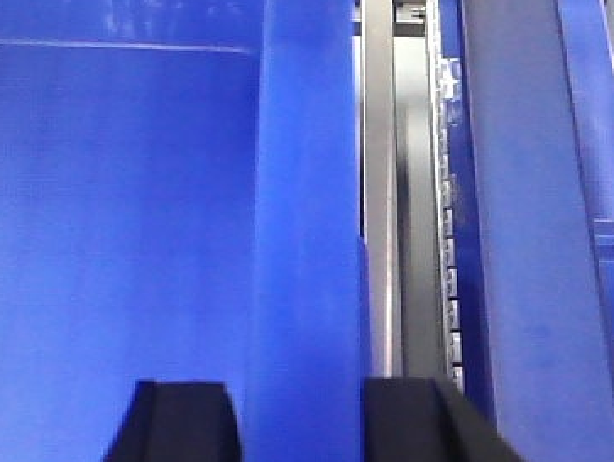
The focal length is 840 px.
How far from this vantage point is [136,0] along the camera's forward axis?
1.049ft

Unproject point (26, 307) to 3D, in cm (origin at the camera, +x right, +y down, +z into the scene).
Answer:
(-9.4, 2.6, 27.4)

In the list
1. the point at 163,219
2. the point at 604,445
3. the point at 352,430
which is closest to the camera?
the point at 352,430

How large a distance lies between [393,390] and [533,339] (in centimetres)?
16.4

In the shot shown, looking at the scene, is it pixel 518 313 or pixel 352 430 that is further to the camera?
pixel 518 313

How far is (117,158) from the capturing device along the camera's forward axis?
309mm

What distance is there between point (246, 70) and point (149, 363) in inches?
5.28

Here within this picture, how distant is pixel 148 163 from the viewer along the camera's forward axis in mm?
310

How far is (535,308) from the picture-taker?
0.268m

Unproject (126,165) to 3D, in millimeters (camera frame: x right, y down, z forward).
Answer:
(-68, -25, 308)

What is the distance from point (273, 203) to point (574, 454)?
16.8 cm

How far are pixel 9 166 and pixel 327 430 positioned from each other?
0.238 m

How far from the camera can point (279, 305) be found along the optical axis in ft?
0.348

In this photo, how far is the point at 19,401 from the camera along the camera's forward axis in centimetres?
26.3

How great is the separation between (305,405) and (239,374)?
232mm

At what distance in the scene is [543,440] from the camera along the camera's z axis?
244 mm

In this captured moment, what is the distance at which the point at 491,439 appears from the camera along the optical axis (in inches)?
3.83

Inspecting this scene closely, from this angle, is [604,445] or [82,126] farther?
[82,126]

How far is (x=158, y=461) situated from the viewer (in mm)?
94

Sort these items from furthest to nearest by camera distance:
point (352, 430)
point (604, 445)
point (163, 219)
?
point (163, 219)
point (604, 445)
point (352, 430)

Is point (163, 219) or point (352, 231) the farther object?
point (163, 219)

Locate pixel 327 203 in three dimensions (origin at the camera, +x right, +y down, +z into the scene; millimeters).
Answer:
(3, -4, 112)

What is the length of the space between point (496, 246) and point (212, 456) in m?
0.202
